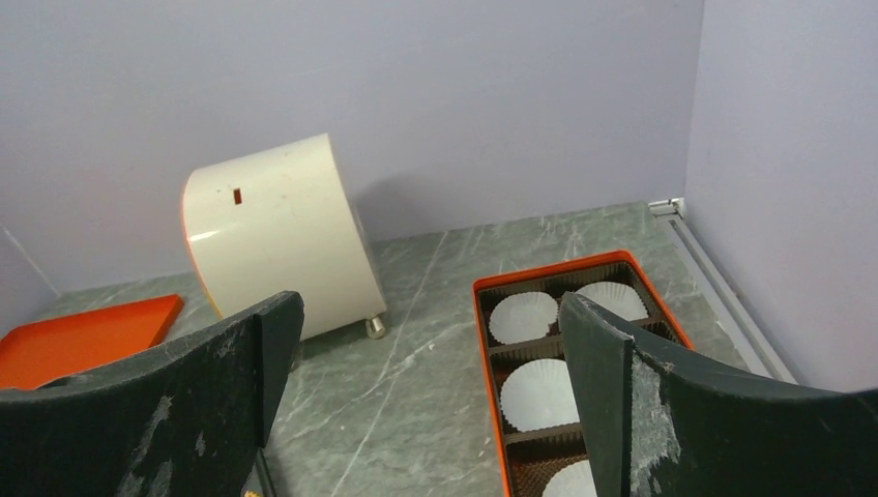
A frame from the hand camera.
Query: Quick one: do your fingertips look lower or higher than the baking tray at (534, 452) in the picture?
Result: higher
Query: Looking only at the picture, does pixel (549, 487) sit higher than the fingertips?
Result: no
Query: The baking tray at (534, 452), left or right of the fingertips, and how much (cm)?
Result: 8.5 centimetres to the right
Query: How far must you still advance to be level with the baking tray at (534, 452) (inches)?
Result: approximately 1.5 inches
